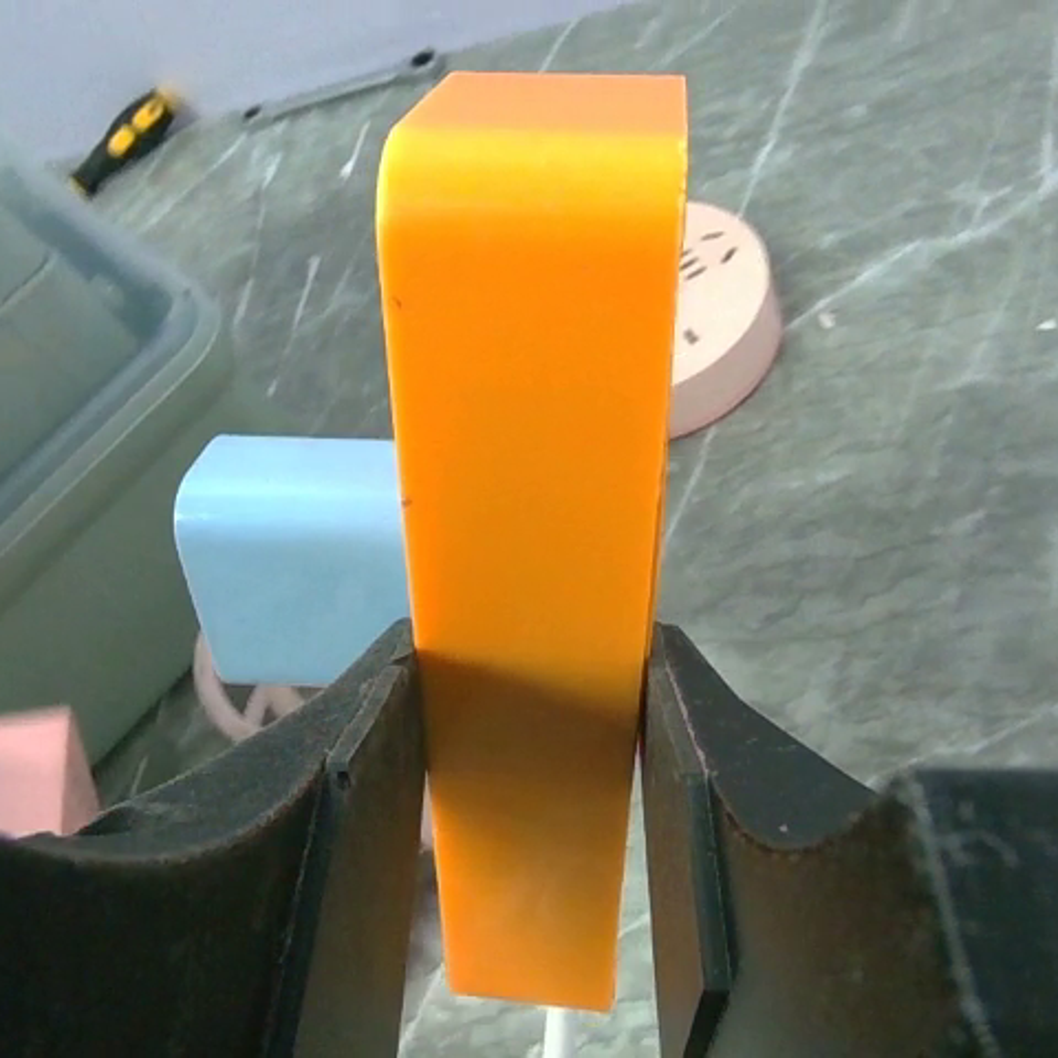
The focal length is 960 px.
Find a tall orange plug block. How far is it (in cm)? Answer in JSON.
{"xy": [534, 419], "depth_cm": 10.5}
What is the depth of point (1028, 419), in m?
0.32
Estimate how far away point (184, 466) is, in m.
0.32
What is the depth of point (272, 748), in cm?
9.9
